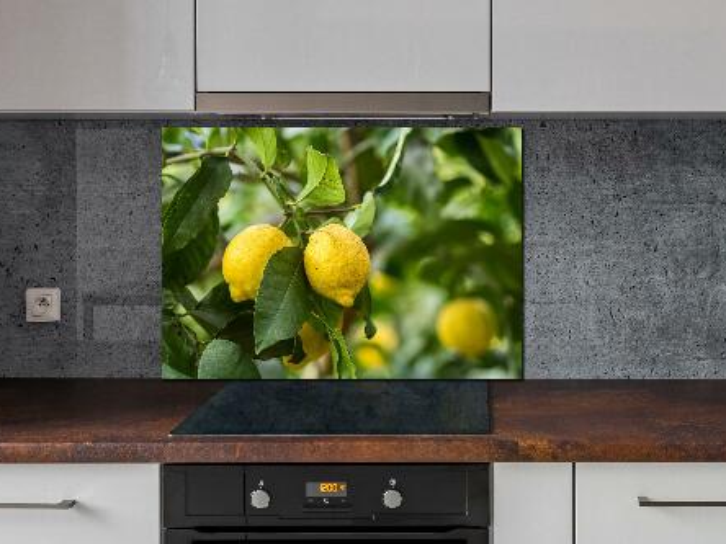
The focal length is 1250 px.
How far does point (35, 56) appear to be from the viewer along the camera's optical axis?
225 cm

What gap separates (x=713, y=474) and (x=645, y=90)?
68 centimetres

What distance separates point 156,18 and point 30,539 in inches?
35.5

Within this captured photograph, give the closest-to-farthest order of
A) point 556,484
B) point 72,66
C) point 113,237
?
1. point 556,484
2. point 72,66
3. point 113,237

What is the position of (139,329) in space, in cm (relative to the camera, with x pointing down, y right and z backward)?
(12, -46, -265)

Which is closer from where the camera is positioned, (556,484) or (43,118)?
(556,484)

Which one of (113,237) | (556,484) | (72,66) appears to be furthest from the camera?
(113,237)

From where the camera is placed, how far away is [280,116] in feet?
7.65

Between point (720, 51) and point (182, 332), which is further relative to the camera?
point (182, 332)

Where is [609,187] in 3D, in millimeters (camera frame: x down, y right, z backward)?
(-174, 502, -2522)

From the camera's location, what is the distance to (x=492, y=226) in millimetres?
2535

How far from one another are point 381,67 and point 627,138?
1.99 feet

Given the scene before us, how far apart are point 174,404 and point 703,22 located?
117cm

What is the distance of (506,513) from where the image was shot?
6.26 feet

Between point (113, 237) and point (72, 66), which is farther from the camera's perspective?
point (113, 237)

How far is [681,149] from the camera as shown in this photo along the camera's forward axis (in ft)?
8.22

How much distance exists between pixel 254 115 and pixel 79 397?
64 cm

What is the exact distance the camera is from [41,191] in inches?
104

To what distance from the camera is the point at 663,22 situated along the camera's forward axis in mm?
2135

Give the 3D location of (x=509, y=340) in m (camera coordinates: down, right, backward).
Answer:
(0.14, 0.30, -2.55)

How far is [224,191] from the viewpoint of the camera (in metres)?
2.59

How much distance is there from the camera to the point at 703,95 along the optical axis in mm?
2134

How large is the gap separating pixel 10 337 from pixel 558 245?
114cm
